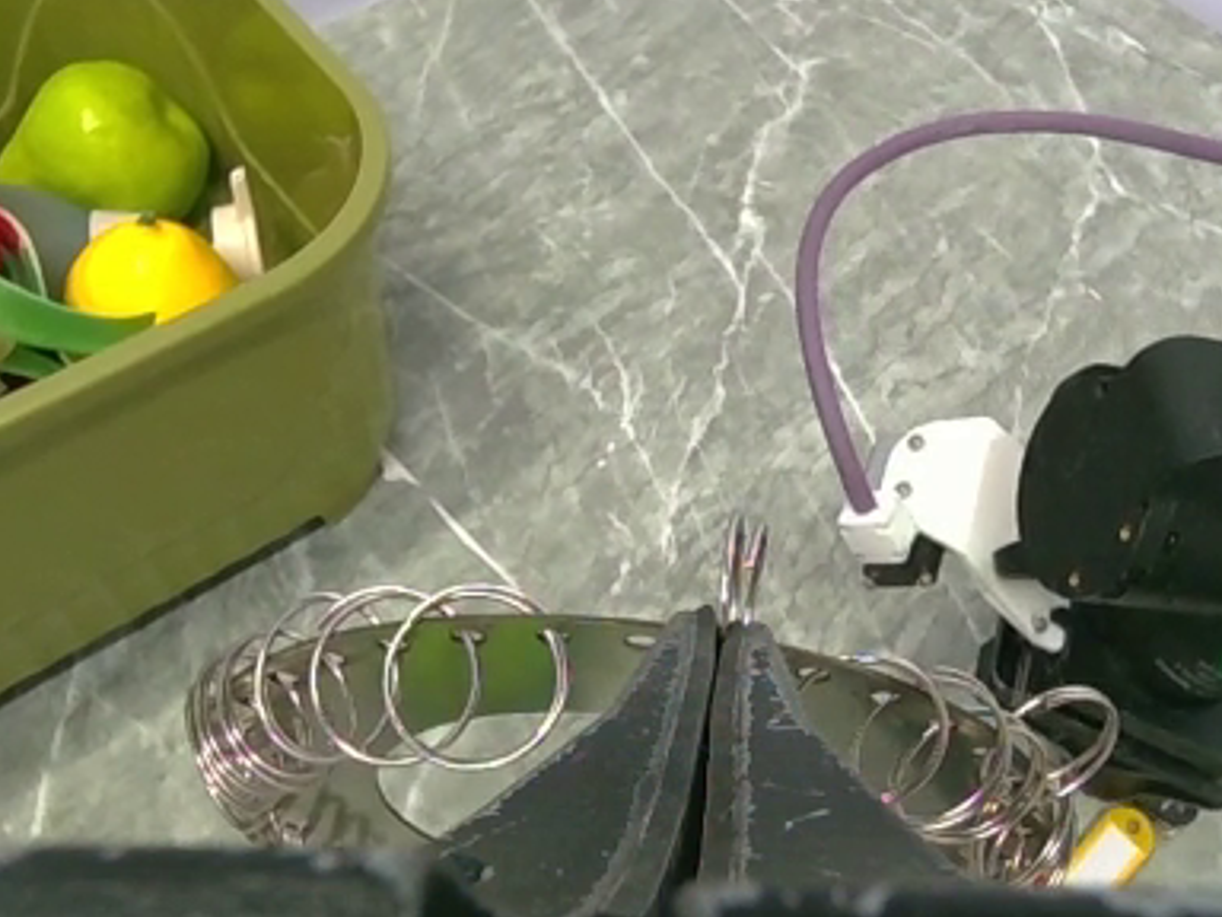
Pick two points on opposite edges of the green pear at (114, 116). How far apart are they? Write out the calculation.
Actual size ≈ 6.6 cm
Edges: (89, 208), (129, 67)
Apparent size = √((129 − 89)² + (208 − 67)²) = 147 px
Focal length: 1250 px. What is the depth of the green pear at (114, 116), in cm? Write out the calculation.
Depth = focal length × actual size / apparent size = 1250 × 6.6 / 147 = 56.1 cm
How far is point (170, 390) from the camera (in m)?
0.393
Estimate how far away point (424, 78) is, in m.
0.702
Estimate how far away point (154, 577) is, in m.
0.467
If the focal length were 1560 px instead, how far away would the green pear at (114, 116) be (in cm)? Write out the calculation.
Depth = focal length × actual size / apparent size = 1560 × 6.6 / 147 = 70.0 cm
